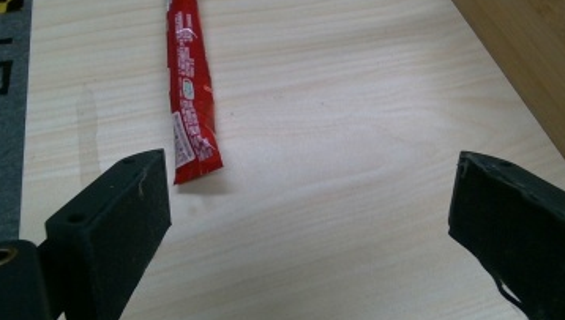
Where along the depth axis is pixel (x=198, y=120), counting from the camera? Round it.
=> Roughly 16 centimeters.
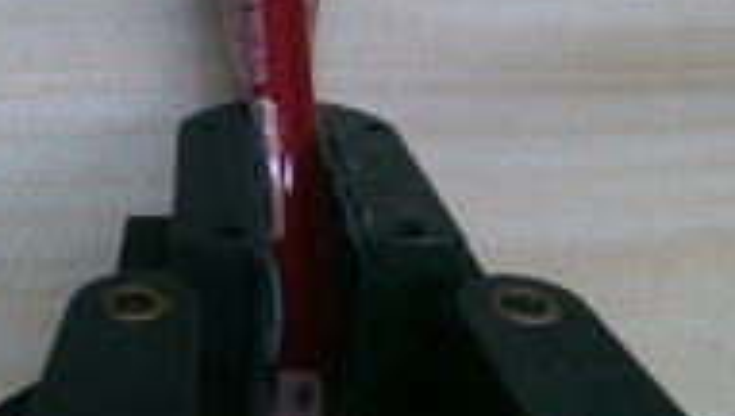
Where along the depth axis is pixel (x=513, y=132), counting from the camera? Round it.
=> Roughly 13 centimeters.
